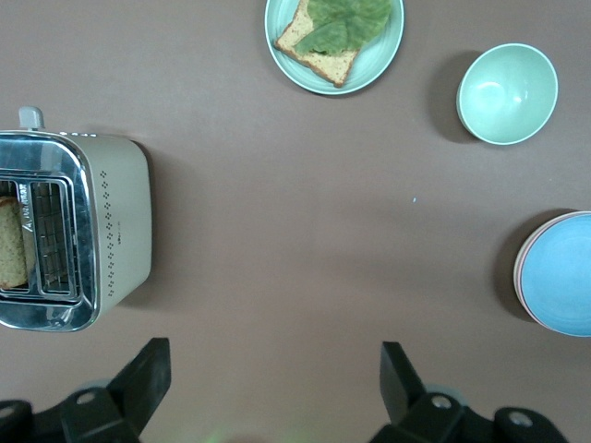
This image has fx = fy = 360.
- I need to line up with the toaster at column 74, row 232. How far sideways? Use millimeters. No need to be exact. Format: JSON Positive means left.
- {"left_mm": 262}
